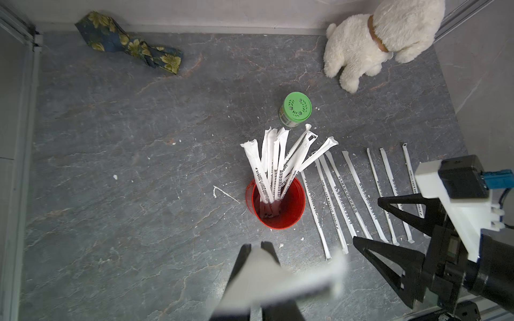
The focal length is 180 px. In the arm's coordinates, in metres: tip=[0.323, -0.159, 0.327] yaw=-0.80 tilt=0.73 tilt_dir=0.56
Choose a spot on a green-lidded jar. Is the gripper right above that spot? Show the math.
Green-lidded jar: pixel (295, 110)
Where the gripper would land: (256, 255)
Gap right in the image ≈ 0.137 m
Gap up in the image ≈ 0.213 m
Image right, in the arm's axes = (cos(yaw), sin(yaw)) = (cos(-0.80), sin(-0.80)) = (0.697, -0.717)
Image up, in the arm's axes = (-sin(yaw), cos(yaw)) = (0.717, 0.697)
Move = gap right × image right + gap up × image up = 0.137 × (0.697, -0.717) + 0.213 × (0.717, 0.697) = (0.248, 0.050) m
New position = tip + move = (0.323, -0.159) + (0.248, 0.050) = (0.571, -0.109) m
Distance to move = √(0.248² + 0.050²) = 0.253 m
Lined up (within 0.02 m)? 0.253 ≥ 0.02, so no
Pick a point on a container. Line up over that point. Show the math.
Container: pixel (293, 202)
Where the gripper would land: (256, 255)
Gap right in the image ≈ 0.113 m
Gap up in the image ≈ 0.023 m
Image right, in the arm's axes = (cos(yaw), sin(yaw)) = (cos(-0.80), sin(-0.80)) = (0.697, -0.717)
Image up, in the arm's axes = (-sin(yaw), cos(yaw)) = (0.717, 0.697)
Move = gap right × image right + gap up × image up = 0.113 × (0.697, -0.717) + 0.023 × (0.717, 0.697) = (0.095, -0.065) m
New position = tip + move = (0.323, -0.159) + (0.095, -0.065) = (0.418, -0.224) m
Distance to move = √(0.095² + (-0.065)²) = 0.115 m
Lined up before the move (within 0.02 m)? 0.115 ≥ 0.02, so no
